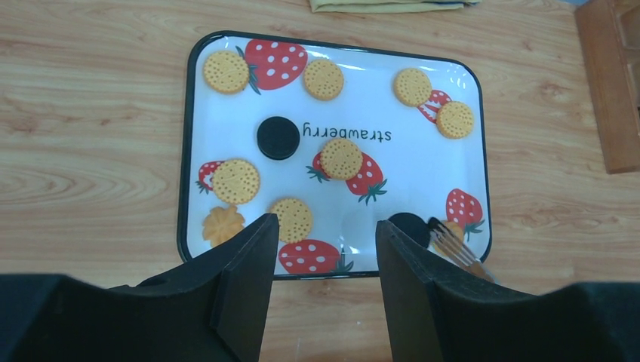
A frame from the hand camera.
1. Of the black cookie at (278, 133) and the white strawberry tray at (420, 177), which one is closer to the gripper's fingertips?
The black cookie
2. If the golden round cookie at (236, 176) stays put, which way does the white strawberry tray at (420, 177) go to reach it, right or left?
Left
